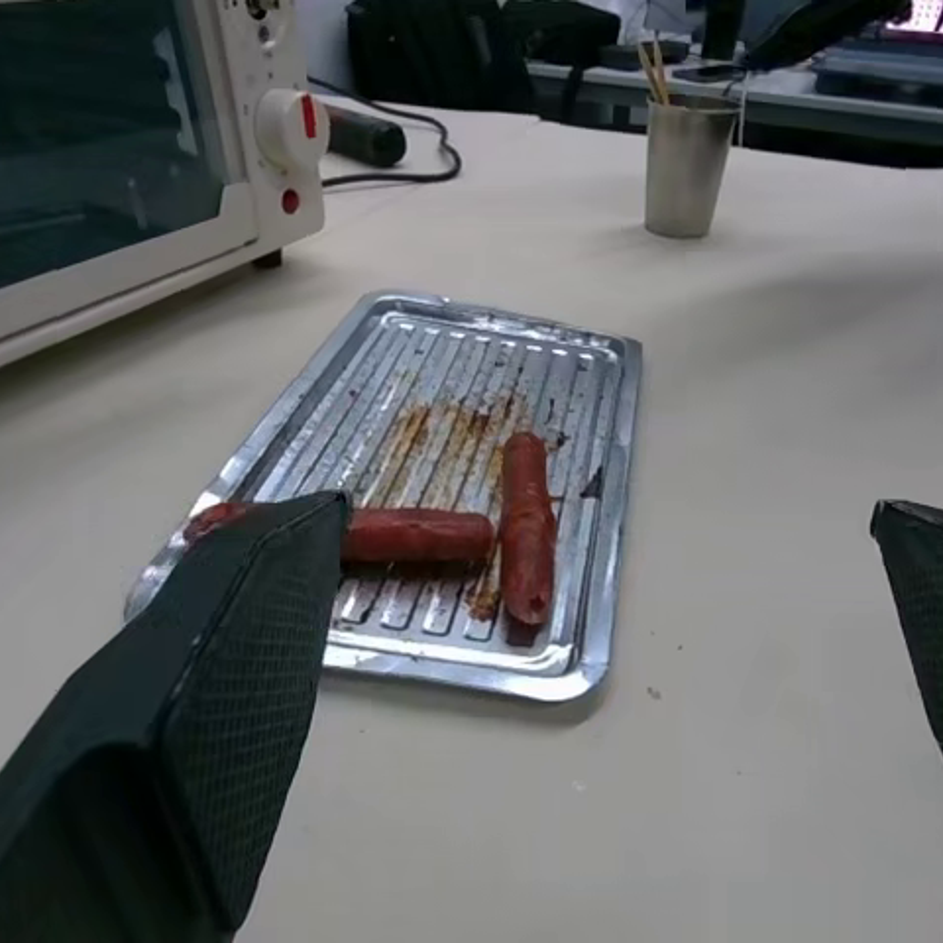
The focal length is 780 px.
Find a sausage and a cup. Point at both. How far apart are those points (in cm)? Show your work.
Sausage: pixel (527, 531), depth ≈ 25.1 cm
Cup: pixel (688, 136), depth ≈ 50.5 cm
Gap across the image ≈ 26.0 cm
Depth gap = 50.5 - 25.1 = 25.4 cm
Distance = sqrt(gap across the image^2 + depth gap^2) = sqrt(26.0^2 + 25.4^2) = 36.3 cm
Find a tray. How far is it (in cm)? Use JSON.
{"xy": [399, 413], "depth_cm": 32.1}
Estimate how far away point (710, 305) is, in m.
0.45
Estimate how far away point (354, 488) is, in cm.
27.9
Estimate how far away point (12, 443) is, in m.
0.30
